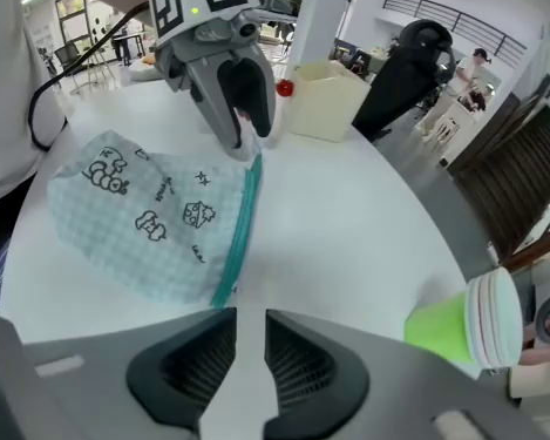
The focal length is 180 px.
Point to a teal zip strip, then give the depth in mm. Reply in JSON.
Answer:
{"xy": [240, 221], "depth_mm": 144}

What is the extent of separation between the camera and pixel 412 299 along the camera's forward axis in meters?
0.166

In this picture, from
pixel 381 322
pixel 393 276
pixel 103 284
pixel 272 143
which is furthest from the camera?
pixel 272 143

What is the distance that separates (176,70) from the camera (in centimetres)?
13.4

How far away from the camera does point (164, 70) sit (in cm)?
12.7

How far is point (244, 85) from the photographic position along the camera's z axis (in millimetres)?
182

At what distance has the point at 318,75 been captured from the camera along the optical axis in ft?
0.887

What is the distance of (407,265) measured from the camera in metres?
0.190

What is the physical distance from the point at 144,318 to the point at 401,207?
0.342 meters

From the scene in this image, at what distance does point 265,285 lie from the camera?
0.470 ft

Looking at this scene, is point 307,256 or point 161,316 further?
point 307,256

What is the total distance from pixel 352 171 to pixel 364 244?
12.5 cm

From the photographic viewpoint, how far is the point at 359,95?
221 millimetres

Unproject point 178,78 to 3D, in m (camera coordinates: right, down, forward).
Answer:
(-0.104, -0.162, 0.149)

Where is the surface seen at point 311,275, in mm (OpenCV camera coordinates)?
(34, 50, 158)

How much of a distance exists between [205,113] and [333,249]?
201 millimetres

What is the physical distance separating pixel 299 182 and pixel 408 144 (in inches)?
95.82

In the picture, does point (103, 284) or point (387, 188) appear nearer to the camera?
point (103, 284)
